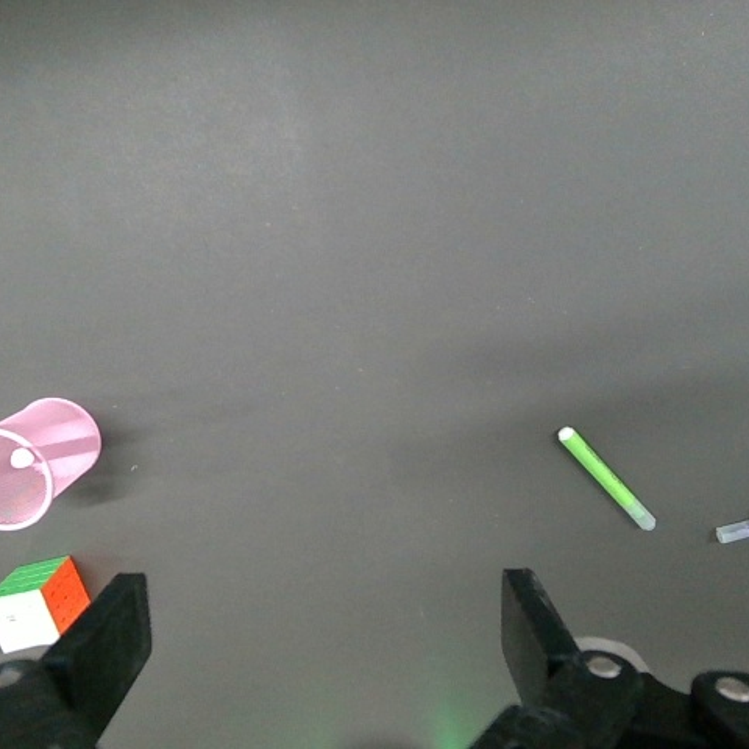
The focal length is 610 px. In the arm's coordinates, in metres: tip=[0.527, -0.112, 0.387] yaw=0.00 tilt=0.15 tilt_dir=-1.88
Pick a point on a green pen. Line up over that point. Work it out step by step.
Green pen: pixel (570, 437)
Spot straight below the gripper: (373, 352)
Gap right in the image ≈ 0.179 m
Gap up in the image ≈ -0.078 m
Image right, in the arm's axes = (cos(yaw), sin(yaw)) = (cos(0.00), sin(0.00)) = (1.000, 0.000)
Image up, in the arm's axes = (-sin(yaw), cos(yaw)) = (0.000, 1.000)
Move = gap right · image right + gap up · image up = 0.179 · (1.000, 0.000) + (-0.078) · (0.000, 1.000) = (0.179, -0.078) m
Goal = tip + move = (0.527, -0.112) + (0.179, -0.078) = (0.706, -0.190) m
Distance to move = √(0.179² + (-0.078)²) = 0.195 m
Lined up already (within 0.02 m)? 0.195 ≥ 0.02, so no
